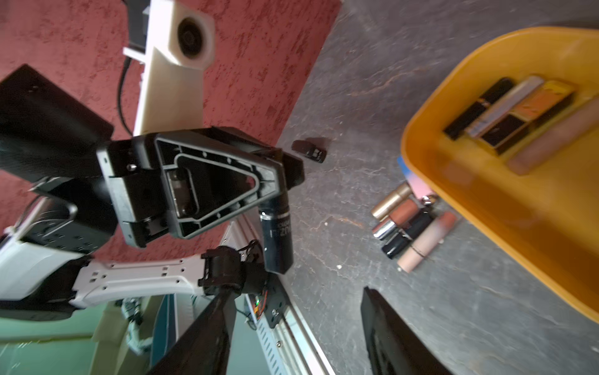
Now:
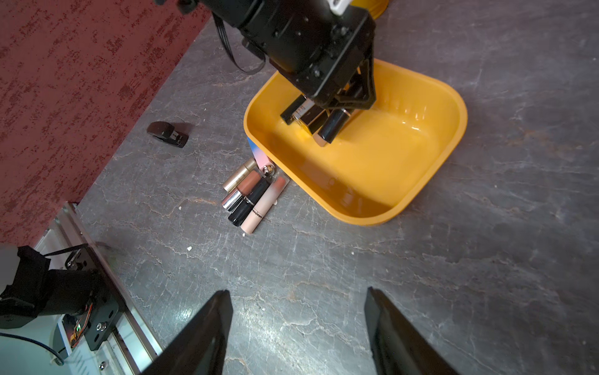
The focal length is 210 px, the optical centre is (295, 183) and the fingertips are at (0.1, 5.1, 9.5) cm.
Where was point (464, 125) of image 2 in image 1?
out of view
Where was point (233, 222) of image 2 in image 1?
[387, 254]
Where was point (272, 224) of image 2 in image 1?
[439, 267]
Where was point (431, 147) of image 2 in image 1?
out of view
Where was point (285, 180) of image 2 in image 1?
[456, 216]
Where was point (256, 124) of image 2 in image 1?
[414, 148]
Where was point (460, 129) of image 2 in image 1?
out of view
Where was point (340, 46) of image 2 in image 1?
out of view
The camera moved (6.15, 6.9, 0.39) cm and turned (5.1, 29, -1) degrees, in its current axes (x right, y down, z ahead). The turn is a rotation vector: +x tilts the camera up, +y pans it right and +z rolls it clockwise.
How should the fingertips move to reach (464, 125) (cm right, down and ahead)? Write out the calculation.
Same point in image 1: out of view, so can't triangulate
Depth by eye ≈ 18.5 cm
Right of the camera ≈ 15.0 cm
Down from the camera ≈ -4.7 cm
From the fingertips = (right, down, depth) - fingertips = (15.0, -4.7, 18.5) - (0.1, 5.1, 9.5) = (14.9, -9.8, 9.0) cm
Would closing now pinch that exact spot? no
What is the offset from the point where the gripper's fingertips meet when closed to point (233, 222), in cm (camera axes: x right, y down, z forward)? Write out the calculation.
Same point in image 1: (387, 254)
Lens distortion: small
With the camera's turn undone = (387, 254) rotated by (-5.1, -29, 1) degrees = (275, 270)
Disparity in y = 270 - 222 = 48 px
Pixels from centre = 270 - 183 = 87 px
Depth = (focal length * move down - pixels from centre * move ahead) / disparity = (210 * 6.9 - 87 * 0.39) / 48 = (1449 - 33.93) / 48 = 1415.07 / 48 = 29.5 cm
Right of the camera ≈ -8.7 cm
Down from the camera ≈ 5.2 cm
From the fingertips = (right, down, depth) - fingertips = (-8.7, 5.2, 29.5) - (0.1, 5.1, 9.5) = (-8.8, 0.1, 20.0) cm
Would closing now pinch that exact spot? no
